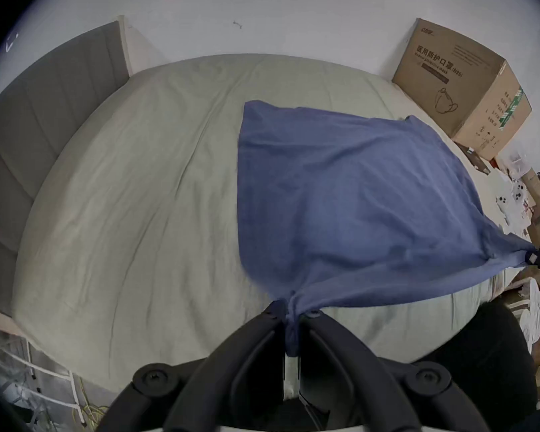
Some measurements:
Figure out whether the point at (x=165, y=186) or the point at (x=224, y=271) is nearer the camera.
A. the point at (x=224, y=271)
B. the point at (x=165, y=186)
Answer: A.
distance camera the point at (x=161, y=210)
A. 79.6 cm
B. 25.1 cm
C. 44.6 cm
D. 141.8 cm
Answer: B.
From this vantage point, how far off is the point at (x=181, y=337)?
A. 11.4 cm
B. 17.2 cm
Answer: B.
Is the point at (x=128, y=292) in front of the point at (x=240, y=182), as seen from the camera?
A. No
B. Yes
Answer: B.
So how far away from us is the point at (x=221, y=331) in this picture?
A. 4.8 cm
B. 9.3 cm
C. 18.0 cm
Answer: C.
How much is the distance from the point at (x=161, y=210) to the point at (x=165, y=186)?
A. 2.0 cm
B. 9.7 cm
C. 4.4 cm
D. 21.3 cm
Answer: C.
